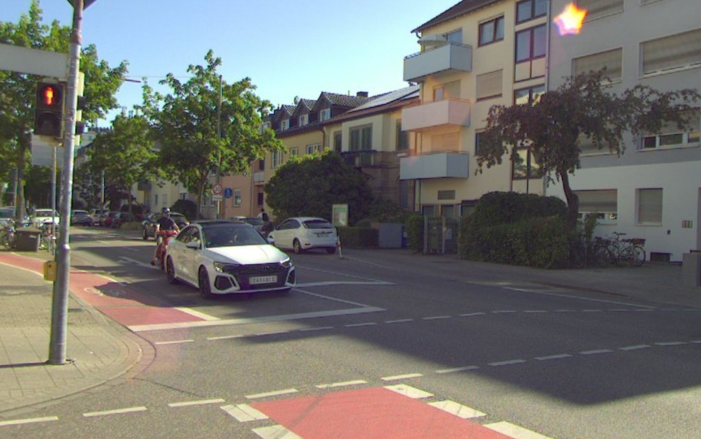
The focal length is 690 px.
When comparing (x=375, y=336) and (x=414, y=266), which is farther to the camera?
(x=414, y=266)

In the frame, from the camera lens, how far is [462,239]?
1005 inches

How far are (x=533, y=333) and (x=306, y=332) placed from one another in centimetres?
293

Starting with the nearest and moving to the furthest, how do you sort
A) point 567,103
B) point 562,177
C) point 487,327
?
point 487,327 → point 567,103 → point 562,177

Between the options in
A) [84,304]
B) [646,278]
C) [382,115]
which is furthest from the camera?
[382,115]

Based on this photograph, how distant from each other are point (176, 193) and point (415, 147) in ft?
148

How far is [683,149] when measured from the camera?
85.3 feet

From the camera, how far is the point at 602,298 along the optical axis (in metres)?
14.2

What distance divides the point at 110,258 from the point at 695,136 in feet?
68.7

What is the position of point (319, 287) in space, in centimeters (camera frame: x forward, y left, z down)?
(1405, 64, 133)

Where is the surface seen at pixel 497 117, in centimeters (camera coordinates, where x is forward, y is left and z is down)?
(2206, -467, -310)

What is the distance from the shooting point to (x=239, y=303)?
1209cm

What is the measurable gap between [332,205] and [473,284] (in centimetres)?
2030

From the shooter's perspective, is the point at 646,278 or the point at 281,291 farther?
the point at 646,278

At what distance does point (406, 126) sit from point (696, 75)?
18.2m

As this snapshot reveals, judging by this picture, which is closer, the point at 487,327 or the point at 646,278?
the point at 487,327

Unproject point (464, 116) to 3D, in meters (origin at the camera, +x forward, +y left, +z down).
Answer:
(36.79, -6.04, -5.26)

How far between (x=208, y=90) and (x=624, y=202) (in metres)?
23.8

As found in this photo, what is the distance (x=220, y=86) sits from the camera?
41879mm

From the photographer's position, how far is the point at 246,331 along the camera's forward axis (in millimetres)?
9032

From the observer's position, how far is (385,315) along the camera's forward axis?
10359 millimetres

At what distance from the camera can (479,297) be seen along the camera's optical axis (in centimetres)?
1287

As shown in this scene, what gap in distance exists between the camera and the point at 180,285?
14.9 meters
